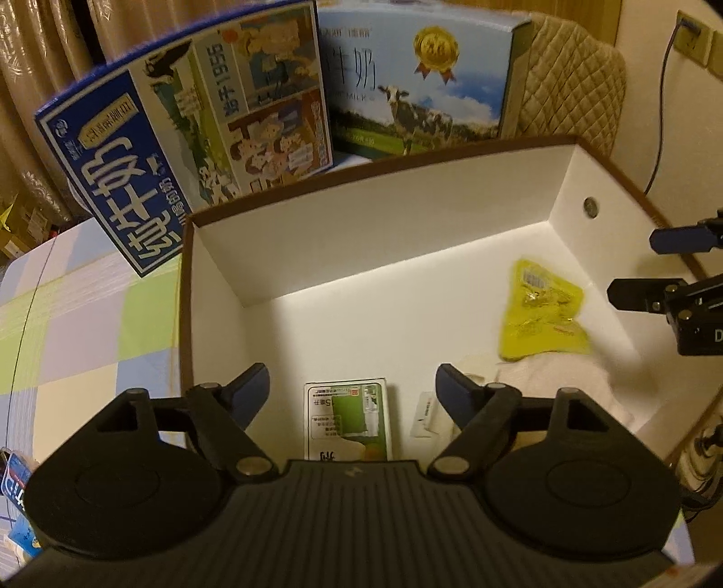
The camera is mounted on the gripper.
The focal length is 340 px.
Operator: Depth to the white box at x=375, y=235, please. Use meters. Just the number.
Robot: 0.274
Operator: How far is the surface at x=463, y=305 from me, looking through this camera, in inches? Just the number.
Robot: 11.1
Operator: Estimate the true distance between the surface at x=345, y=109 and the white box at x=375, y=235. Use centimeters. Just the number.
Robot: 20.5
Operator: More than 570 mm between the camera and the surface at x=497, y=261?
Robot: No
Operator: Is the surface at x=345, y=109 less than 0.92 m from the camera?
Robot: Yes
